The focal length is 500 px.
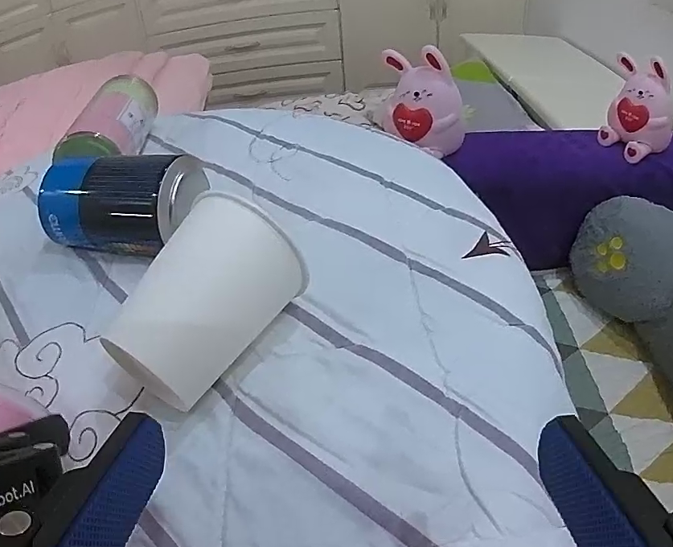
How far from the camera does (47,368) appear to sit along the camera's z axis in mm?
242

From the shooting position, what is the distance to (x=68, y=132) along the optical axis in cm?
34.5

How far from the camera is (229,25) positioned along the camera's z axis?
1.759 meters

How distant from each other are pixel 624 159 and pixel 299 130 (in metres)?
0.505

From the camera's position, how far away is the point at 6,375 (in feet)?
0.786

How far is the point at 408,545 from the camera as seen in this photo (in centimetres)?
16.4

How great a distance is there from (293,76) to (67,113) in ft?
3.572

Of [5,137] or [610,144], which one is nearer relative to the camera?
[610,144]

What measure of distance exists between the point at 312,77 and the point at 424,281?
1854 mm

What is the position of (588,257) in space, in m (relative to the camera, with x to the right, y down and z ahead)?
(0.362, -0.025, 0.648)

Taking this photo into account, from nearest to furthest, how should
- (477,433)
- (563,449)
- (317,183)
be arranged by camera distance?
(563,449) → (477,433) → (317,183)

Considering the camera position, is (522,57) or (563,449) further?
(522,57)

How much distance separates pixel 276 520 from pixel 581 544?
0.126 metres

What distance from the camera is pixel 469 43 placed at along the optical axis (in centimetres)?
146.7

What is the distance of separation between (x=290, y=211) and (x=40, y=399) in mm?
199

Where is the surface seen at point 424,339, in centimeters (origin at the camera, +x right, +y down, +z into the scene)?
(4.3, 3.2, 24.0)

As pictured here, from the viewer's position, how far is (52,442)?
170 millimetres

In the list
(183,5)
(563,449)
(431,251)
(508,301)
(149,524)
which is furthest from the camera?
(183,5)

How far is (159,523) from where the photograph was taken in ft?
0.576

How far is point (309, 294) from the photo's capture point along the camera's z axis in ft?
0.887

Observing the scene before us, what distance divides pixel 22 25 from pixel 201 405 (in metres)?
2.202

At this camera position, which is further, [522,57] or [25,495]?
[522,57]

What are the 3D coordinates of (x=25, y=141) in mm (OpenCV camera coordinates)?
(-706, -303, 939)
